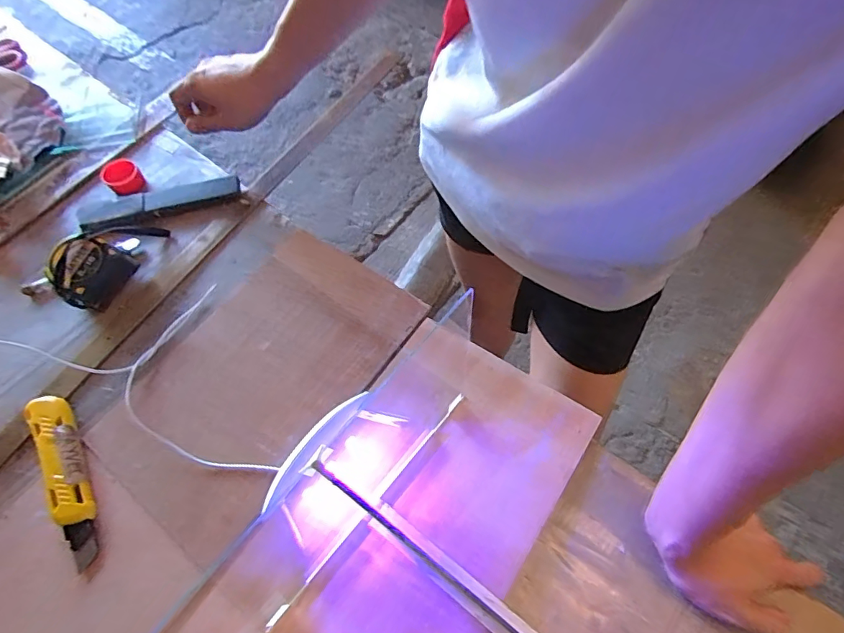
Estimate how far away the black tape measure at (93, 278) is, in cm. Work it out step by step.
Edges: (114, 243), (66, 303)
Real span parallel to the image plane ~ 8.1 cm
Span in pixels = sqrt((114 - 66)**2 + (303 - 243)**2) = 77 px
Focal length ~ 470 px
Depth = focal length * real span / span in pixels = 470 * 8.1 / 77 = 49.4 cm
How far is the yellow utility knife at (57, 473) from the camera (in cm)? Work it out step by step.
Edges: (42, 396), (86, 569)
Real span parallel to the image plane ~ 15.8 cm
Span in pixels = sqrt((86 - 42)**2 + (569 - 396)**2) = 179 px
Depth = focal length * real span / span in pixels = 470 * 15.8 / 179 = 41.5 cm
